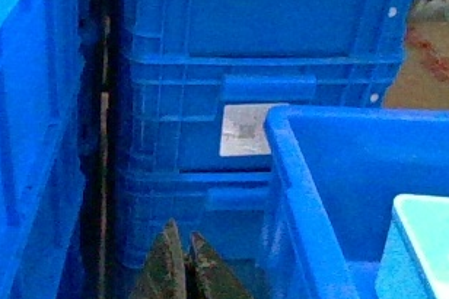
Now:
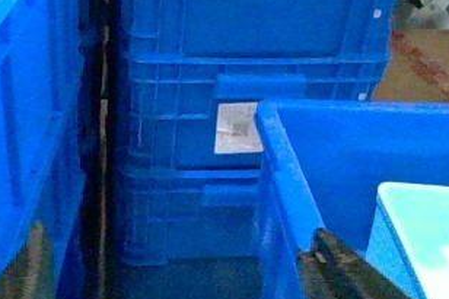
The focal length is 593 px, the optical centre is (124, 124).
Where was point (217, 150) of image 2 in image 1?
[223, 153]
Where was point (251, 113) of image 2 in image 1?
[259, 116]
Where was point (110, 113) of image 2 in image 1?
[111, 107]
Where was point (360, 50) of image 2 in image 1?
[374, 50]
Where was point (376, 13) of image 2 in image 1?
[391, 12]
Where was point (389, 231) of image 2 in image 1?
[406, 248]
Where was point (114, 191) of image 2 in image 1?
[115, 193]
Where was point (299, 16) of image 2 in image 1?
[310, 15]
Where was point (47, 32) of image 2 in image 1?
[44, 37]
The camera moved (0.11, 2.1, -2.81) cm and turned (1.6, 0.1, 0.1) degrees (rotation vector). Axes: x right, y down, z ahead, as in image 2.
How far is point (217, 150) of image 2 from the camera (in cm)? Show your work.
In image 1: (223, 153)
Lens distortion: small
Corrected for the turn = (223, 153) rotated by (-1.6, -0.1, -0.1) degrees = (222, 169)
Parallax in y = 169 - 150 = 19 px
Pixels from centre = 169 - 124 = 45 px
Depth = (focal length * move down - pixels from centre * move ahead) / parallax = (593 * 2.1 - 45 * (-2.81)) / 19 = (1245.3 - (-126.45)) / 19 = 1371.75 / 19 = 72.2 cm
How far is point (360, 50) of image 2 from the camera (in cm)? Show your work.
In image 1: (374, 50)
Lens distortion: small
Corrected for the turn = (374, 50) rotated by (-1.6, -0.1, -0.1) degrees = (372, 66)
Parallax in y = 66 - 50 = 16 px
Pixels from centre = 66 - 124 = -58 px
Depth = (focal length * move down - pixels from centre * move ahead) / parallax = (593 * 2.1 - (-58) * (-2.81)) / 16 = (1245.3 - 162.98) / 16 = 1082.32 / 16 = 67.6 cm
